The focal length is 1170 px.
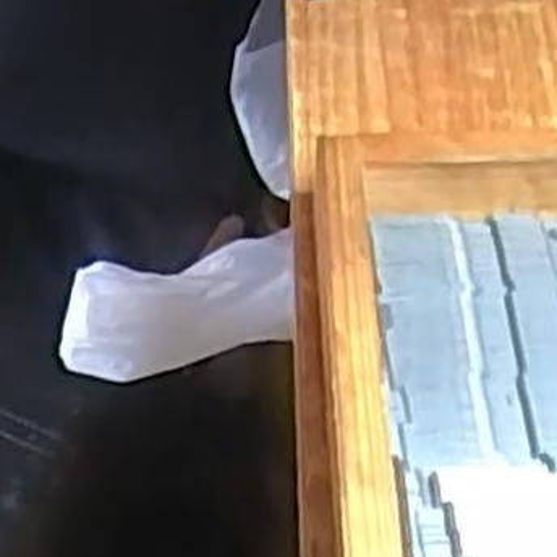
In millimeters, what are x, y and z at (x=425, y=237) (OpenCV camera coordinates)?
(42, -12, 337)

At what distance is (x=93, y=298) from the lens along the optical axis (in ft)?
2.25

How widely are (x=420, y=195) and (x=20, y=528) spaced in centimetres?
44.8

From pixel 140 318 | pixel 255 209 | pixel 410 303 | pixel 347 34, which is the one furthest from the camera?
pixel 255 209

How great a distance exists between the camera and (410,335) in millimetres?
318

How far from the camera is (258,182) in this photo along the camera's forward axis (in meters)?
0.84

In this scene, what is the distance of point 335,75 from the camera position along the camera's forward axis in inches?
15.72

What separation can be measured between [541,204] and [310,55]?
0.350 feet

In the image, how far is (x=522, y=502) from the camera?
28.5 cm

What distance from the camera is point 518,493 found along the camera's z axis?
0.29m

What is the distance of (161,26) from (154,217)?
14.3cm

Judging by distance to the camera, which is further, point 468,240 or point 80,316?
point 80,316

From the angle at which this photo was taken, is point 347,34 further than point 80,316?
No

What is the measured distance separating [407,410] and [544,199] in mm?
80

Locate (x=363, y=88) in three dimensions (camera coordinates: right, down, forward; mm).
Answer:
(29, -65, 394)

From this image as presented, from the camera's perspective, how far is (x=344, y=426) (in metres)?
0.28

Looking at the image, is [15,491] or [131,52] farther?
[131,52]

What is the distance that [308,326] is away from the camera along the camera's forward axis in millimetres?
327

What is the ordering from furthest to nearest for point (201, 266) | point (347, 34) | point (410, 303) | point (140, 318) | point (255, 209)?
1. point (255, 209)
2. point (201, 266)
3. point (140, 318)
4. point (347, 34)
5. point (410, 303)

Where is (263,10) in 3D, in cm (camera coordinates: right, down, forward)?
(-1.0, -18.2, 78.3)

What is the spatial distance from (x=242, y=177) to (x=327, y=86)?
0.46m

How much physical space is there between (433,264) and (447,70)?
98 mm

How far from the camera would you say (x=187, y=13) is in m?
0.80
